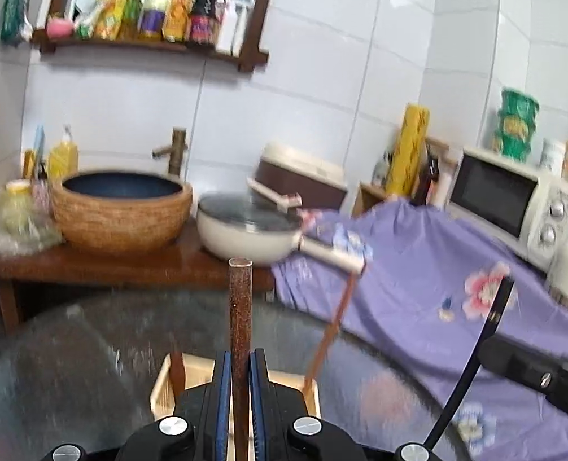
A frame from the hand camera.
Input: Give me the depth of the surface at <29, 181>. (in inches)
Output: ~34 in
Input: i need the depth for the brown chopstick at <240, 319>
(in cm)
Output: ~10 cm
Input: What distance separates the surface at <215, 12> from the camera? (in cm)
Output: ~89 cm
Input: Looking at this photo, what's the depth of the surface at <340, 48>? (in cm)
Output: ~117 cm
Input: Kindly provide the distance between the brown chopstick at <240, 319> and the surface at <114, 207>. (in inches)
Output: ~27 in
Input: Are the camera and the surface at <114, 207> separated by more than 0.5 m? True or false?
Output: True
